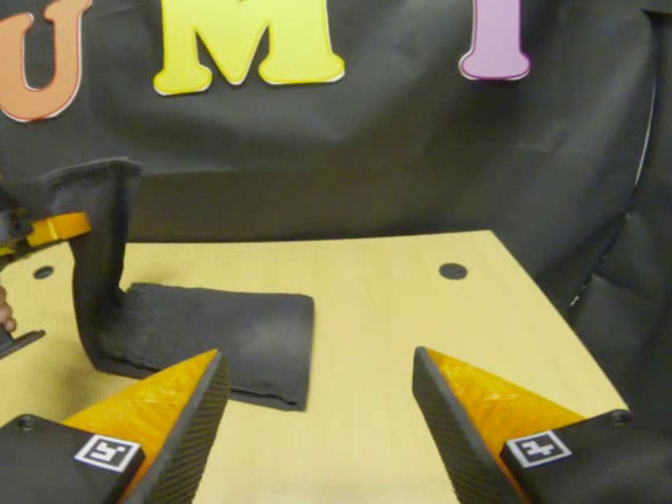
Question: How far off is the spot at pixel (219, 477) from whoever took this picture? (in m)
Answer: around 0.343 m

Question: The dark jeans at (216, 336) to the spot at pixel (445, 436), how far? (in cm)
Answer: around 46.8 cm

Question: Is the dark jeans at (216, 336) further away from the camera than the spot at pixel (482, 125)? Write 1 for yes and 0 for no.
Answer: 0

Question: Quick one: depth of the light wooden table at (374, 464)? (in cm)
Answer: around 36.7 cm

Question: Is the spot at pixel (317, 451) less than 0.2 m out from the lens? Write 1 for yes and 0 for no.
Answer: 0

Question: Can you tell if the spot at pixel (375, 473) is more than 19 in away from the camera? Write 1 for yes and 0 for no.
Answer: 0

